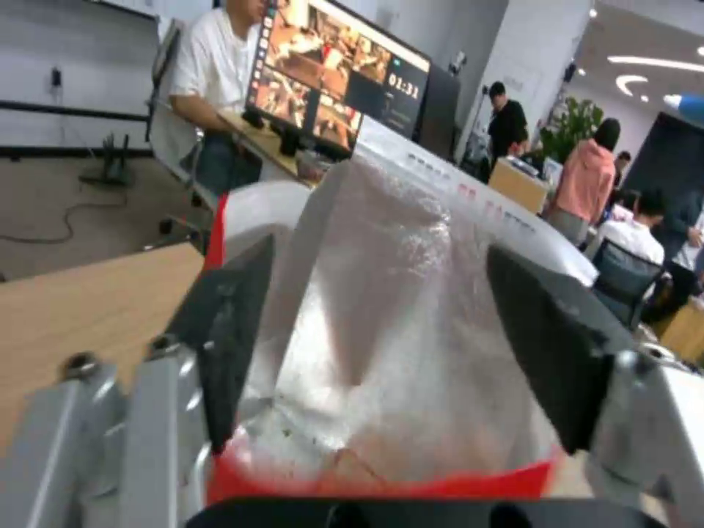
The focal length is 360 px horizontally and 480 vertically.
Tell me: point <74, 287> or point <176, 226>, which is nearer the camera?
point <74, 287>
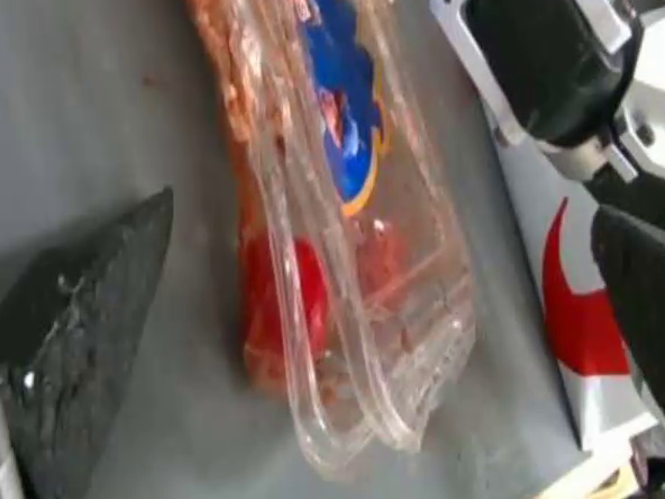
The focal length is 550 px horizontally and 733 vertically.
Tell me: point <264, 324> or point <93, 284>, which is nearer the camera?
point <93, 284>
